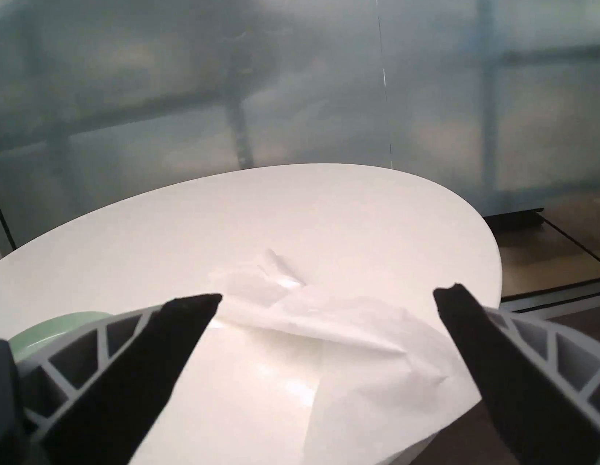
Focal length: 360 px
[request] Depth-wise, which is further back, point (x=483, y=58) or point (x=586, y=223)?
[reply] Point (x=586, y=223)
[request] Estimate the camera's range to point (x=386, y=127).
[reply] 1010 mm
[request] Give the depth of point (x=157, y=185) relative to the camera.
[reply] 1166 mm
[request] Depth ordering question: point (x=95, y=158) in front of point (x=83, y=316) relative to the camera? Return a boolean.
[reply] False
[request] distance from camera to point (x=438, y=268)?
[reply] 432 mm
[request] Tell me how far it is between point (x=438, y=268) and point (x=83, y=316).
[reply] 433 mm
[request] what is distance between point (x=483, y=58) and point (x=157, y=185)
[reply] 1083 mm
